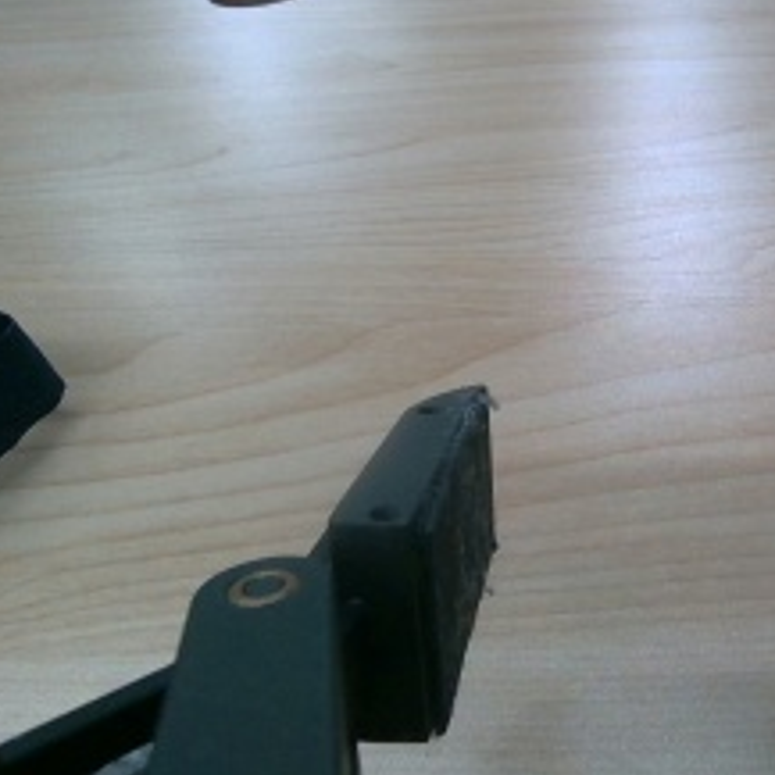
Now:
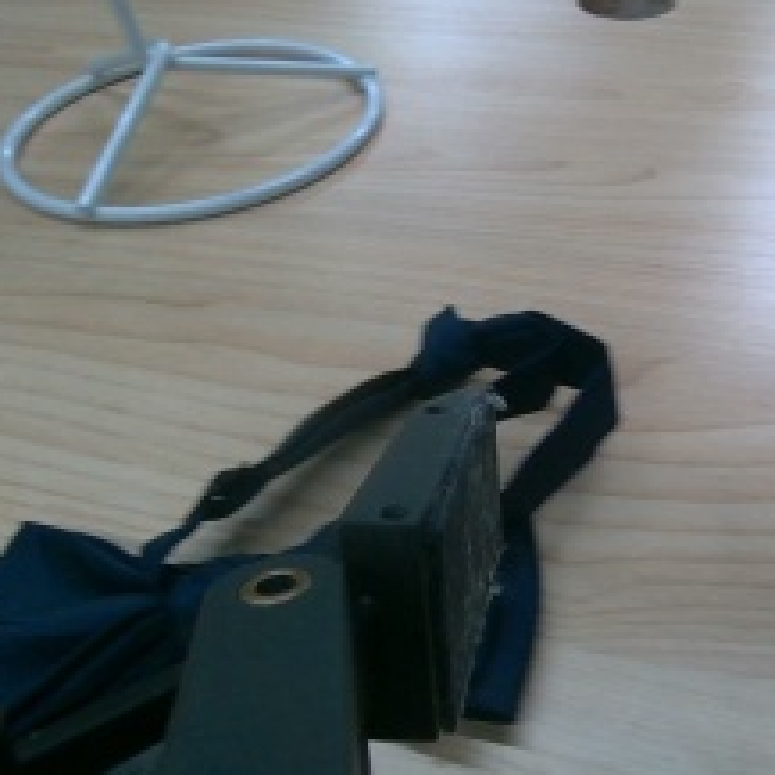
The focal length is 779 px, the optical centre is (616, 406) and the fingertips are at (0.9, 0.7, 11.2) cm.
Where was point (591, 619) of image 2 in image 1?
out of view
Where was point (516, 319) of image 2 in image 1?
out of view
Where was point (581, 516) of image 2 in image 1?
[10, 513]
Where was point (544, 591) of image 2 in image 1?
out of view
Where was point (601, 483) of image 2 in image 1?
[45, 474]
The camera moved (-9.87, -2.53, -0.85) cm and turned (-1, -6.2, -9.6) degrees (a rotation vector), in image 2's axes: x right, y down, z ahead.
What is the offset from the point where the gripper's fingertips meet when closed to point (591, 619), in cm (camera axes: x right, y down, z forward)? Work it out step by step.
Match in image 1: out of view, so can't triangulate
Depth ~ 15.9 cm
Right of the camera = (x - centre x) * depth / focal length = (591 - 616) * 15.9 / 779 = -0.5 cm
Down from the camera = (y - centre y) * depth / focal length = (619 - 406) * 15.9 / 779 = 4.3 cm
Offset = (right, down, depth) - fingertips = (-0.5, 4.3, 15.9) - (0.9, 0.7, 11.2) = (-1.4, 3.6, 4.7) cm
Between the fingers? no
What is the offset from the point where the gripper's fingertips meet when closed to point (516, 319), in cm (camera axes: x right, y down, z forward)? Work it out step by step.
Match in image 1: out of view, so can't triangulate
Depth ~ 20.1 cm
Right of the camera = (x - centre x) * depth / focal length = (516 - 616) * 20.1 / 779 = -2.6 cm
Down from the camera = (y - centre y) * depth / focal length = (319 - 406) * 20.1 / 779 = -2.2 cm
Offset = (right, down, depth) - fingertips = (-2.6, -2.2, 20.1) - (0.9, 0.7, 11.2) = (-3.5, -2.9, 8.9) cm
Between the fingers? no
